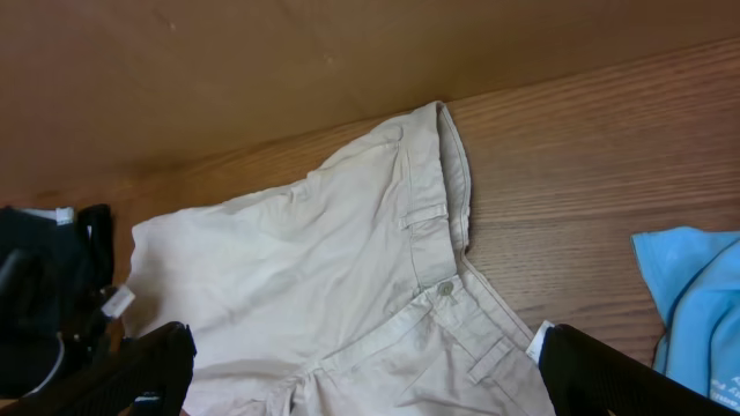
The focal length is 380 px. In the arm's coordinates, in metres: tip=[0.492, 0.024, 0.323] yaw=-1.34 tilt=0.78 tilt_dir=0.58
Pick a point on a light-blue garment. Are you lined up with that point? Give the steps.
Light-blue garment: at (687, 255)
Spot straight below the gripper: (468, 326)
Error right in the picture ≈ 0.200 m
Error up in the picture ≈ 0.063 m
Picture right, in the arm's axes = (cos(yaw), sin(yaw)) = (cos(-1.34), sin(-1.34)) = (0.229, -0.973)
Picture up, in the arm's axes = (-sin(yaw), cos(yaw)) = (0.973, 0.229)
Move = error right × picture right + error up × picture up = 0.200 × (0.229, -0.973) + 0.063 × (0.973, 0.229) = (0.107, -0.180) m
Target = tip + move = (0.492, 0.024) + (0.107, -0.180) = (0.599, -0.156) m
Distance to move = √(0.107² + (-0.180)²) = 0.209 m
Lined up (within 0.02 m)? 0.209 ≥ 0.02, so no
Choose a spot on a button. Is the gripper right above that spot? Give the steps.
Button: at (445, 288)
Spot straight below the gripper: (468, 326)
Error right in the picture ≈ -0.021 m
Error up in the picture ≈ 0.040 m
Picture right, in the arm's axes = (cos(yaw), sin(yaw)) = (cos(-1.34), sin(-1.34)) = (0.229, -0.973)
Picture up, in the arm's axes = (-sin(yaw), cos(yaw)) = (0.973, 0.229)
Move = error right × picture right + error up × picture up = -0.021 × (0.229, -0.973) + 0.040 × (0.973, 0.229) = (0.034, 0.030) m
Target = tip + move = (0.492, 0.024) + (0.034, 0.030) = (0.526, 0.054) m
Distance to move = √(0.034² + 0.030²) = 0.045 m
Lined up (within 0.02 m)? 0.045 ≥ 0.02, so no
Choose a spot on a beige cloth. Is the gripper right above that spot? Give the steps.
Beige cloth: at (325, 288)
Spot straight below the gripper: (468, 326)
Error right in the picture ≈ -0.169 m
Error up in the picture ≈ 0.043 m
Picture right, in the arm's axes = (cos(yaw), sin(yaw)) = (cos(-1.34), sin(-1.34)) = (0.229, -0.973)
Picture up, in the arm's axes = (-sin(yaw), cos(yaw)) = (0.973, 0.229)
Move = error right × picture right + error up × picture up = -0.169 × (0.229, -0.973) + 0.043 × (0.973, 0.229) = (0.003, 0.174) m
Target = tip + move = (0.492, 0.024) + (0.003, 0.174) = (0.495, 0.198) m
Distance to move = √(0.003² + 0.174²) = 0.174 m
Lined up (within 0.02 m)? 0.174 ≥ 0.02, so no
